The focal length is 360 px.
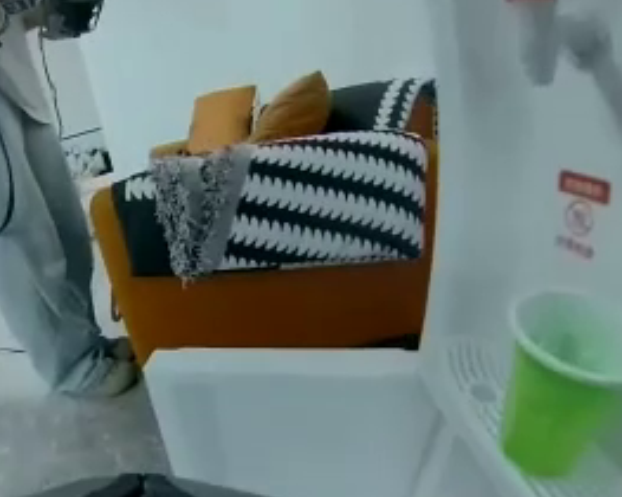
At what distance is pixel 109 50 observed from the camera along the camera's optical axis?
228.7 centimetres

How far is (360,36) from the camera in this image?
93.6 cm

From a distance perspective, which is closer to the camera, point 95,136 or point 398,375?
point 398,375

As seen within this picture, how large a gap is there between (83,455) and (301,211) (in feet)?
2.28

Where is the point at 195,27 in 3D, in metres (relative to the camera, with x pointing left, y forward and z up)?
(0.694, 2.364, 1.620)

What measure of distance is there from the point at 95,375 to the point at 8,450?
0.31 meters

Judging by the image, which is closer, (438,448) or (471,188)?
(471,188)

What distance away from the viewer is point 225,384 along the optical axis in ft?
1.13

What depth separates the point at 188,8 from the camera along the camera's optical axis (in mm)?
2308

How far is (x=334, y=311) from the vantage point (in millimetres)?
716

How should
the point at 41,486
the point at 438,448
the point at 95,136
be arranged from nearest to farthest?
the point at 438,448, the point at 41,486, the point at 95,136

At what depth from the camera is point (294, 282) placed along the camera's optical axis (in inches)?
25.81

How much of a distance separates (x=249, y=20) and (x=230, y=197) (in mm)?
1590

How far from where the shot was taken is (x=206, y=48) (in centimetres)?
243.1

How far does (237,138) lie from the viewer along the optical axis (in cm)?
185.4

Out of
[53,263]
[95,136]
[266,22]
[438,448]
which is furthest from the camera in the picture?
[95,136]

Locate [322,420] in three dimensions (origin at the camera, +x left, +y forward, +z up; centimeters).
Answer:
(-2.1, 35.5, -17.1)

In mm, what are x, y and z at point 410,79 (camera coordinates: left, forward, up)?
(-213, 753, 333)

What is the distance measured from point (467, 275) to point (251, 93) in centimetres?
197.4

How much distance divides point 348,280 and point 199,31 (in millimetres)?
2465

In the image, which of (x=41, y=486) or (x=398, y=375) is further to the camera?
(x=41, y=486)

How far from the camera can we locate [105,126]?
8.052ft

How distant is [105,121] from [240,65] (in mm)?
1210
